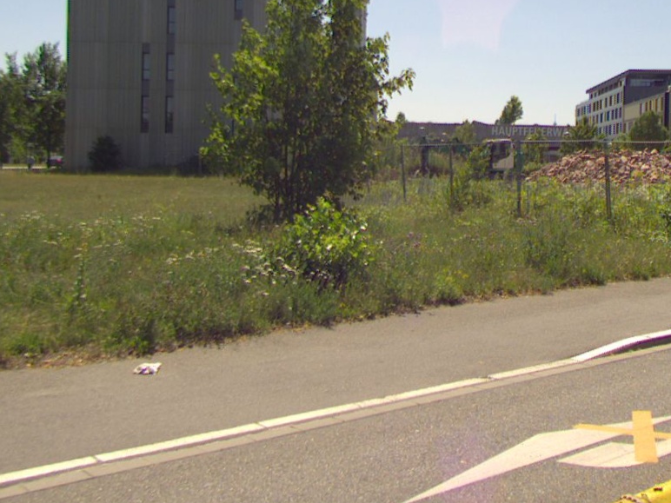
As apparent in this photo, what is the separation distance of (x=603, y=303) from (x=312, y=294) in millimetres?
3265

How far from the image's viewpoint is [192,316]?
7589 mm

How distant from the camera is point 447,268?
1001cm

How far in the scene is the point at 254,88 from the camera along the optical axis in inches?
640

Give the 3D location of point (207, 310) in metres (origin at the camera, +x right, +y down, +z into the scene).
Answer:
(-1.10, 0.48, 7.68)

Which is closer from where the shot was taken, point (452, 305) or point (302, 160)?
point (452, 305)

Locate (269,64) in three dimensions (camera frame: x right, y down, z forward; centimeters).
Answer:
(-122, -342, 1631)

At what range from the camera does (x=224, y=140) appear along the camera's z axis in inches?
663

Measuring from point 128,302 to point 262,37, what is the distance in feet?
33.5

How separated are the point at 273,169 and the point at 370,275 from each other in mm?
6278

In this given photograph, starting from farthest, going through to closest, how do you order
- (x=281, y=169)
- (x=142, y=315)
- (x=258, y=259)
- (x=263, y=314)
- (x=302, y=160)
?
(x=281, y=169)
(x=302, y=160)
(x=258, y=259)
(x=263, y=314)
(x=142, y=315)

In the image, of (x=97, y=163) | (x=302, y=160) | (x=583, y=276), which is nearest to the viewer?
(x=583, y=276)

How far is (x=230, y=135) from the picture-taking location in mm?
16787

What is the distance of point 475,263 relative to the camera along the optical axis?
33.2 ft

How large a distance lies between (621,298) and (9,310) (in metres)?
6.32

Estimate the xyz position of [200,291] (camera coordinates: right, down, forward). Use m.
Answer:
(-1.23, 0.35, 8.20)

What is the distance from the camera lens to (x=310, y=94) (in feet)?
57.4

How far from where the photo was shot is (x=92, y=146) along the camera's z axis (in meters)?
77.2

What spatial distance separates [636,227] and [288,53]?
7140mm

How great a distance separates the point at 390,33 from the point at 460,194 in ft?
27.7

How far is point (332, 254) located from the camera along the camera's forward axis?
8980mm

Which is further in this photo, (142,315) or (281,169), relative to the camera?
(281,169)

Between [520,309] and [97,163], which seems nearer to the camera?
[520,309]
